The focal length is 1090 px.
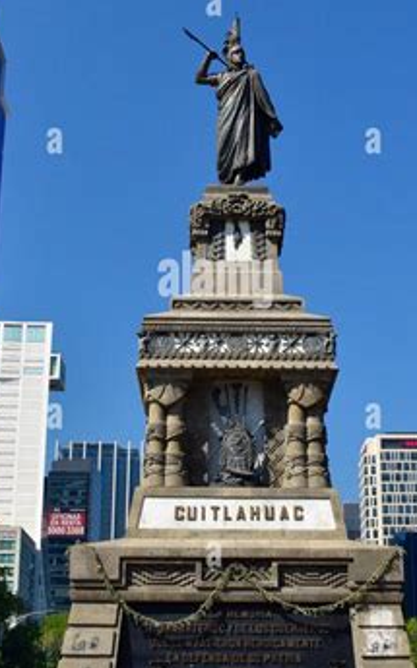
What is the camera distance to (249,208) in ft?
91.4

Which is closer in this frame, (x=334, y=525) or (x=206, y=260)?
(x=334, y=525)

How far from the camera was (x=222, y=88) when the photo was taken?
30.3 metres

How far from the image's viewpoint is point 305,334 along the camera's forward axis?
2477cm

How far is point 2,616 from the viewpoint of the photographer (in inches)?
2553

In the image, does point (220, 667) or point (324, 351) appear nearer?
point (220, 667)

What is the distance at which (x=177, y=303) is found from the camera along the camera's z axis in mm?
25893

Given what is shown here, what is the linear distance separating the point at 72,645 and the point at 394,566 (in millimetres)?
6371

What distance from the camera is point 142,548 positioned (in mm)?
21606

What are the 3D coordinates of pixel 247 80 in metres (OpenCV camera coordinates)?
(1.07, -7.02, 30.06)

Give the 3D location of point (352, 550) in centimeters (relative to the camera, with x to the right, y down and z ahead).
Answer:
(283, 429, 2150)

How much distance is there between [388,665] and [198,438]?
680 cm

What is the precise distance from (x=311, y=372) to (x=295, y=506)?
3.13 m

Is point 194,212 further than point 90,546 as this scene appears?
Yes

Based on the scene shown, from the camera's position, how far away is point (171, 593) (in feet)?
69.7

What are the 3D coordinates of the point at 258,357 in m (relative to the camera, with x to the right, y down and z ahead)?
(1.14, 0.53, 24.59)

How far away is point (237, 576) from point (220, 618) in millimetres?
888

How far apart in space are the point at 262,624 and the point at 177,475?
4135 mm

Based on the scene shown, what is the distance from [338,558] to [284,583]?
3.90ft

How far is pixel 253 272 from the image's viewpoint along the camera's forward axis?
89.2 feet

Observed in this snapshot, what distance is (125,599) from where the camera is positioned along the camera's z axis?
21143mm
